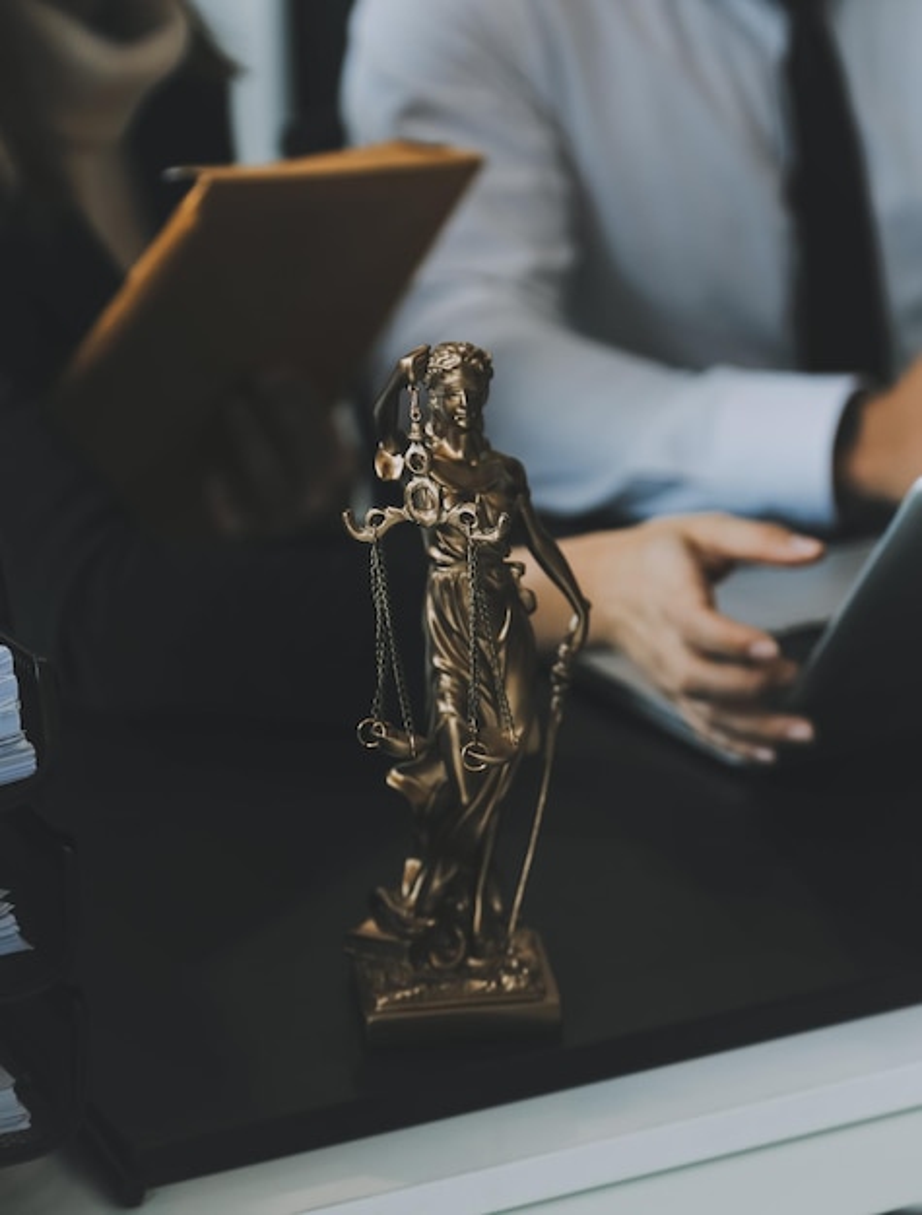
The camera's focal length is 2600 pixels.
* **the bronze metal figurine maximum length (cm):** 28.2
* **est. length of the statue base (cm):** 8.6
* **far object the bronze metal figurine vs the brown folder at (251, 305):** brown folder
